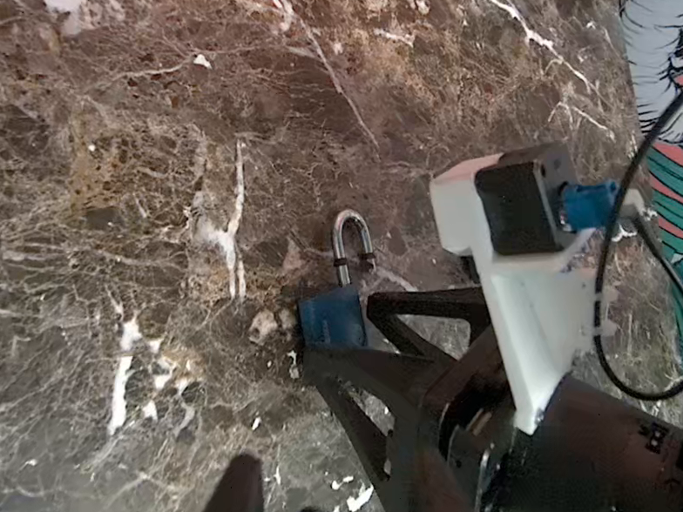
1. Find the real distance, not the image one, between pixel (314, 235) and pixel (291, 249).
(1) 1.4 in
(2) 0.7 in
2
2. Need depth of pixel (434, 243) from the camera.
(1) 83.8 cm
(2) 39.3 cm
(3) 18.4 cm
2
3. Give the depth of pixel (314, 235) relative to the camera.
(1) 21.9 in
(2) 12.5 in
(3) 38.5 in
2
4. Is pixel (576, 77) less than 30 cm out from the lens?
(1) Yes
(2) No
2
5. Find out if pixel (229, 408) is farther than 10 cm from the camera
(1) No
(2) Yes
2
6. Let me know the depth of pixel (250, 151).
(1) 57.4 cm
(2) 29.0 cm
2
